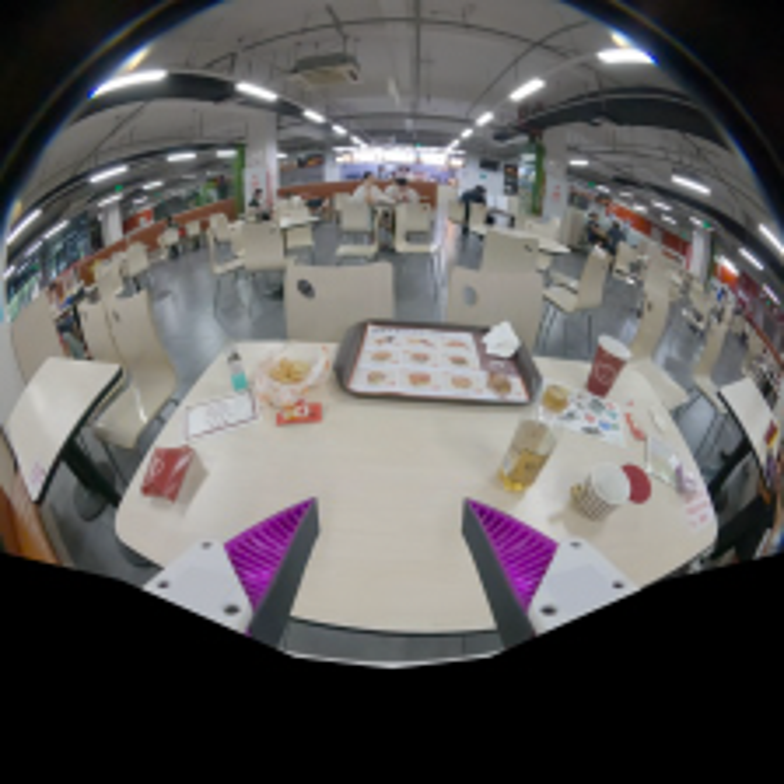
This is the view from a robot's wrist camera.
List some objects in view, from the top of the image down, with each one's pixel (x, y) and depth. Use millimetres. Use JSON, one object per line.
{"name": "beige chair", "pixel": [477, 211], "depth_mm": 3801}
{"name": "beige chair", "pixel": [404, 243], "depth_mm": 2684}
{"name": "beige chair", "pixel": [369, 250], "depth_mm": 2701}
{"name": "beige chair", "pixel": [502, 253], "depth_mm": 1598}
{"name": "beige chair", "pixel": [264, 253], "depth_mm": 2081}
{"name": "beige chair", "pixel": [589, 292], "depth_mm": 1680}
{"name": "beige chair", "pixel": [474, 299], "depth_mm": 895}
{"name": "beige chair", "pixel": [323, 302], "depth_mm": 902}
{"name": "crumpled white napkin", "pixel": [502, 341], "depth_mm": 702}
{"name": "red paper cup", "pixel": [610, 358], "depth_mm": 533}
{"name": "brown serving tray", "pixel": [344, 358], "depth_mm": 636}
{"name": "small bottle", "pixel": [236, 365], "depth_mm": 547}
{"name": "basket of fries", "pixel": [285, 376], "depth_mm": 568}
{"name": "red sauce packet", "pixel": [302, 411], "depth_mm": 538}
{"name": "small bottle", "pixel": [533, 442], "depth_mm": 349}
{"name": "red cup lid", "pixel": [638, 484], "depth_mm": 405}

